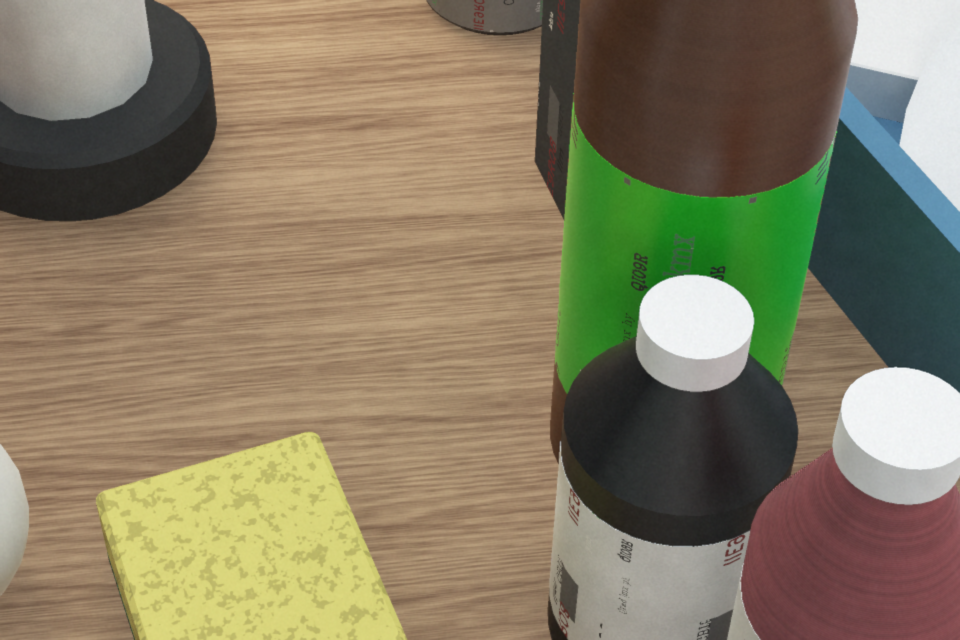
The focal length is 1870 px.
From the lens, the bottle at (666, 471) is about 50.1 cm away.
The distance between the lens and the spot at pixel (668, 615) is 53.8 cm.
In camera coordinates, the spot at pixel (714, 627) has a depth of 54.7 cm.
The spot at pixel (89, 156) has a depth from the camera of 69.1 cm.
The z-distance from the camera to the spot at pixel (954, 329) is 62.4 cm.
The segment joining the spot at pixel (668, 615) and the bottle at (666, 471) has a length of 5.8 cm.
